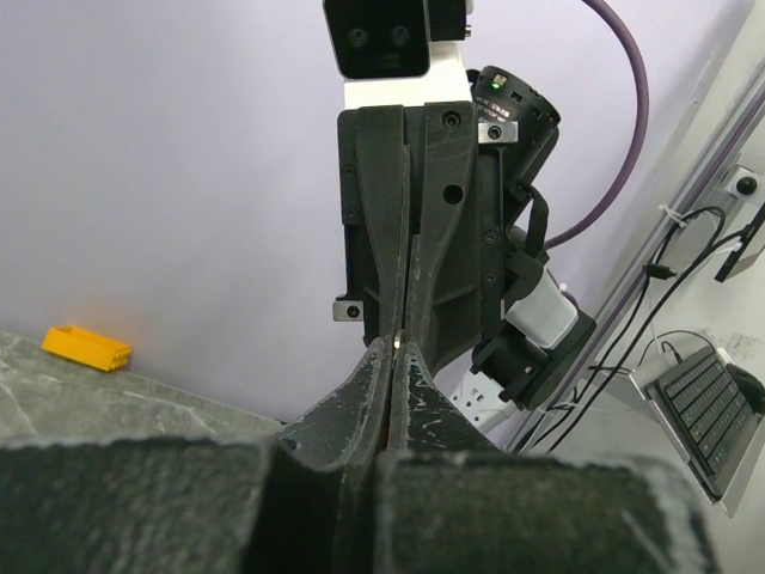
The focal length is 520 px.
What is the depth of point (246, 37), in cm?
63.3
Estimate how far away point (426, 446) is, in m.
0.076
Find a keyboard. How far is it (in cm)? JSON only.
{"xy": [714, 419], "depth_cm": 69.2}
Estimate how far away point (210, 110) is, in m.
0.668
